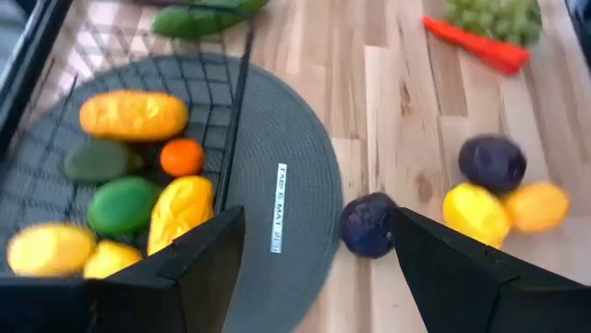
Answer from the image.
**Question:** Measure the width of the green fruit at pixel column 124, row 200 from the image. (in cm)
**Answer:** It's about 5.3 centimeters across.

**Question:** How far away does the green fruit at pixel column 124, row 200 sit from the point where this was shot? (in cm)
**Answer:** About 27.2 centimeters from the camera.

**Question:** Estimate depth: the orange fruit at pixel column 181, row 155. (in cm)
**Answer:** 30.5 centimeters, roughly.

